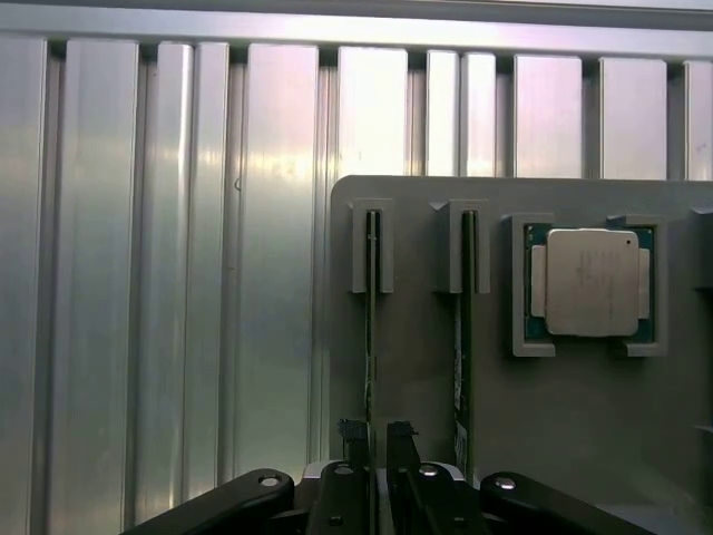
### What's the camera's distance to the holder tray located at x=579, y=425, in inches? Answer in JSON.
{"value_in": 7.3}

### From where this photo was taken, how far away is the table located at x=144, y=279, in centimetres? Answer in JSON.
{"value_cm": 19.1}

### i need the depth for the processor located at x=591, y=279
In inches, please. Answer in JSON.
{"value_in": 6.8}

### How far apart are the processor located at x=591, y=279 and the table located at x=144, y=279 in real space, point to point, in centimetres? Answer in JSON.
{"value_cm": 18.7}

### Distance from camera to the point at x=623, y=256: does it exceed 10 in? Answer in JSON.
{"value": false}

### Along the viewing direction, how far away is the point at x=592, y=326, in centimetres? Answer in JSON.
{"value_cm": 17.3}

